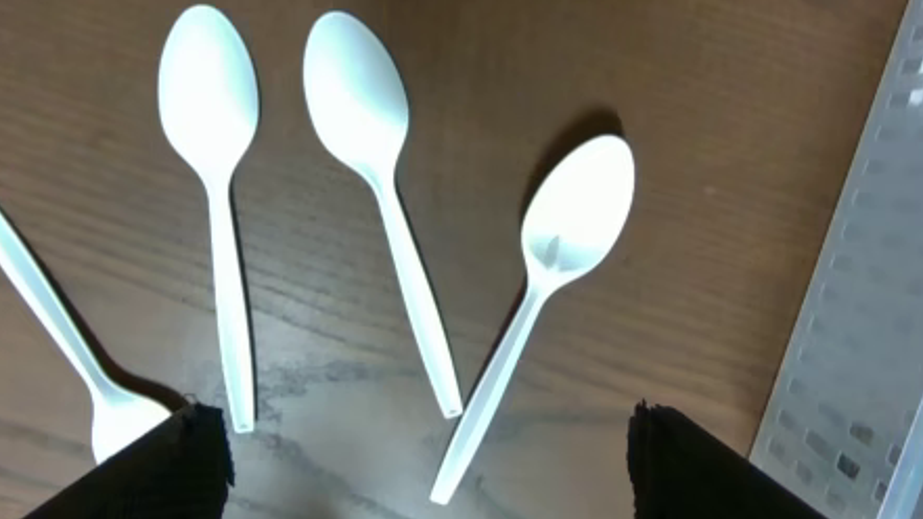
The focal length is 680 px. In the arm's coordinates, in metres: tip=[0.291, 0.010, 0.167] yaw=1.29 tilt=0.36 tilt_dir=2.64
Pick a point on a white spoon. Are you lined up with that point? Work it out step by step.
White spoon: at (210, 86)
Spot straight below the gripper: (381, 241)
Gap right in the picture: about -0.065 m
Gap up in the picture: about 0.060 m
Picture right, in the arm's axes = (cos(yaw), sin(yaw)) = (cos(1.29), sin(1.29)) = (0.277, 0.961)
Picture up, in the arm's axes = (-sin(yaw), cos(yaw)) = (-0.961, 0.277)
Move = gap right * picture right + gap up * picture up = -0.065 * (0.277, 0.961) + 0.060 * (-0.961, 0.277) = (-0.076, -0.046) m
New position = tip + move = (0.291, 0.010) + (-0.076, -0.046) = (0.215, -0.036) m
Length of the move = sqrt((-0.076)^2 + (-0.046)^2) = 0.089 m
Lined up (within 0.02 m)? 0.089 >= 0.02, so no
